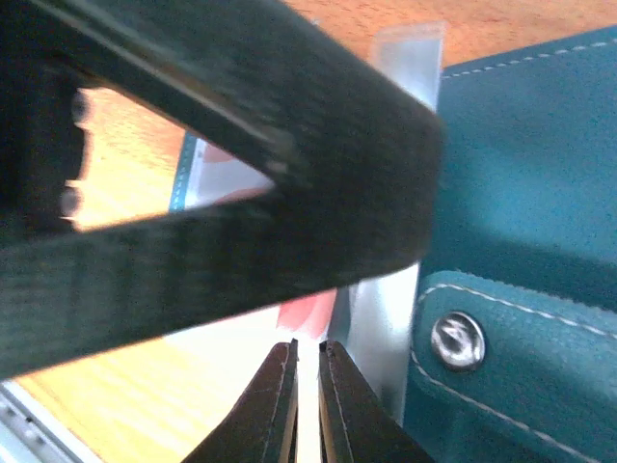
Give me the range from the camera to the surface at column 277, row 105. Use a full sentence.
Along the camera's viewing axis, the surface at column 277, row 105 is 3.1 centimetres out.
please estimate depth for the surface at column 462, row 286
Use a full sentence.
The distance from the camera to the surface at column 462, row 286 is 10.0 centimetres.
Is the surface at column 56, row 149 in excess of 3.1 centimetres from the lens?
Yes
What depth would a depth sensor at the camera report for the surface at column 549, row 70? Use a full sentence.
From the viewpoint of this photo, the surface at column 549, row 70 is 10.3 centimetres away.
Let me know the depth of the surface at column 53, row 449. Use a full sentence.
Looking through the camera, the surface at column 53, row 449 is about 19.8 centimetres away.
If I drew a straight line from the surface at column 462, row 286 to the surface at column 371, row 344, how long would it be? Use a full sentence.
The straight-line distance between the surface at column 462, row 286 and the surface at column 371, row 344 is 3.3 centimetres.
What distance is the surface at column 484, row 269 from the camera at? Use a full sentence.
The distance between the lens and the surface at column 484, row 269 is 10.7 centimetres.
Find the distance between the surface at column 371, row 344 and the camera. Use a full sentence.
The estimated depth of the surface at column 371, row 344 from the camera is 11.5 centimetres.
